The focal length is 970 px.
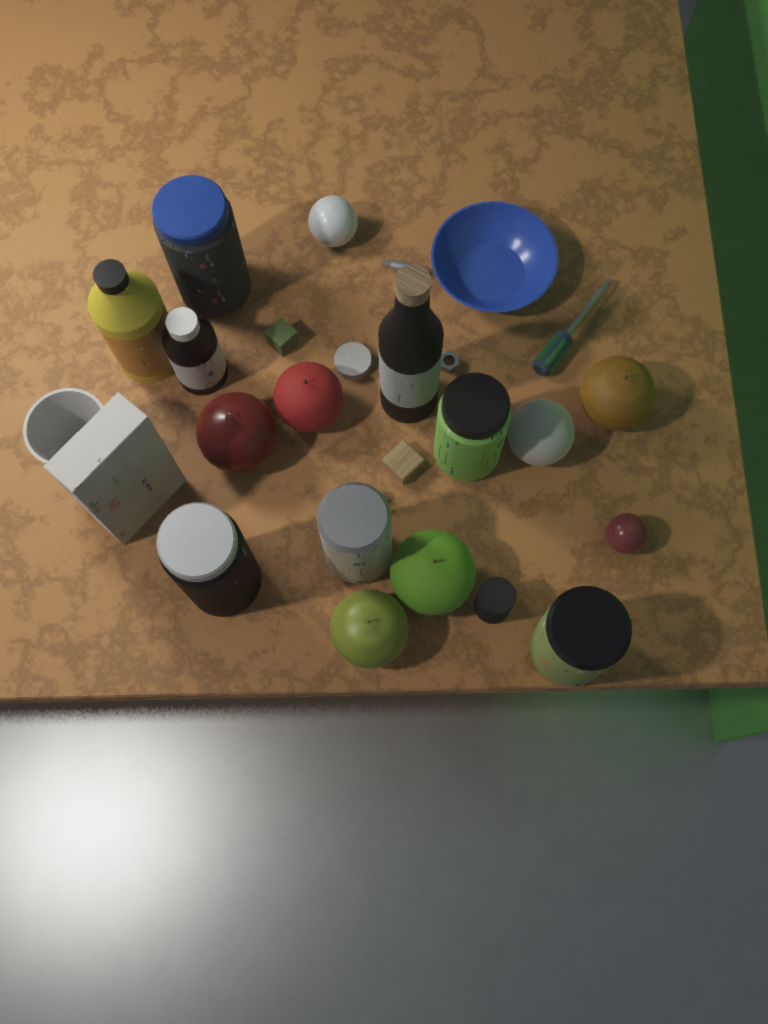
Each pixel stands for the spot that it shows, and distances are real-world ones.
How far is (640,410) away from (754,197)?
54.4 cm

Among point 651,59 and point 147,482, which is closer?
point 147,482

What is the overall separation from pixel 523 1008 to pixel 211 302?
108.7 cm

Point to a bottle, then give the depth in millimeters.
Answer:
(410, 349), 863 millimeters

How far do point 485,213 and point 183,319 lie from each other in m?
0.36

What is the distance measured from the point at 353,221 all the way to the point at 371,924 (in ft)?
3.31

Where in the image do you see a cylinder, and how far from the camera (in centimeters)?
(494, 600), 90.0 centimeters

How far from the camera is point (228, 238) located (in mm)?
934

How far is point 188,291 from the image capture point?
997mm

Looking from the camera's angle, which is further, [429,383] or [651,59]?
[651,59]

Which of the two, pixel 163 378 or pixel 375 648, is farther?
pixel 163 378

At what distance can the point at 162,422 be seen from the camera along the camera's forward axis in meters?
1.01

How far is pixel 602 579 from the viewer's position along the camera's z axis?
0.96 meters

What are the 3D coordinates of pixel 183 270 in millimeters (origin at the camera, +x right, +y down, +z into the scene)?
(-197, -237, 956)

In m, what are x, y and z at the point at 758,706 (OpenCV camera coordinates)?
(0.515, 0.267, 1.336)

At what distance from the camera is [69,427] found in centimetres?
96.4

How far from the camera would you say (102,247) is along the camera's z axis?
3.529ft

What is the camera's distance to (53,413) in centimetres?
93.3

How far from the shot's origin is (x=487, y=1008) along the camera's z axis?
1.41 meters
